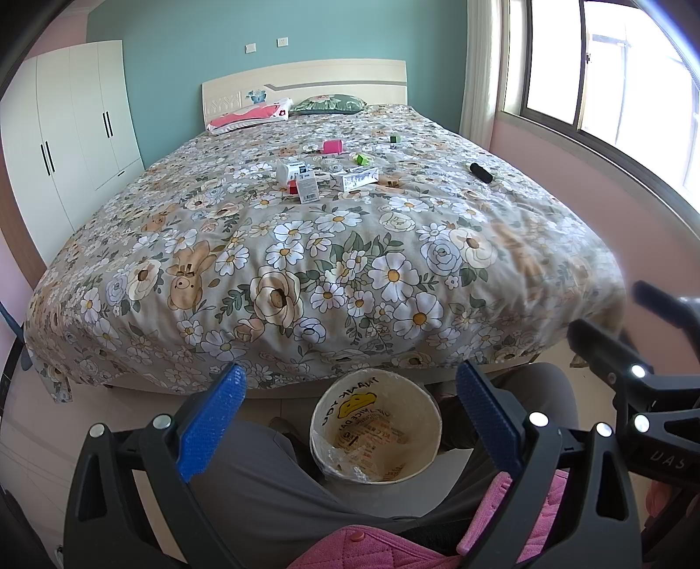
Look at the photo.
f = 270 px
The estimated depth of the spot at pixel 180,194 from the camera is 27 inches.
Looking at the bed at 350,272 and the spot at pixel 425,358, the one further back is the spot at pixel 425,358.
Between the bed at 350,272 and the spot at pixel 425,358, the distance is 10 inches.
The depth of the spot at pixel 527,344 is 19 inches.
In this image, the depth of the spot at pixel 243,356 is roughly 17 inches.
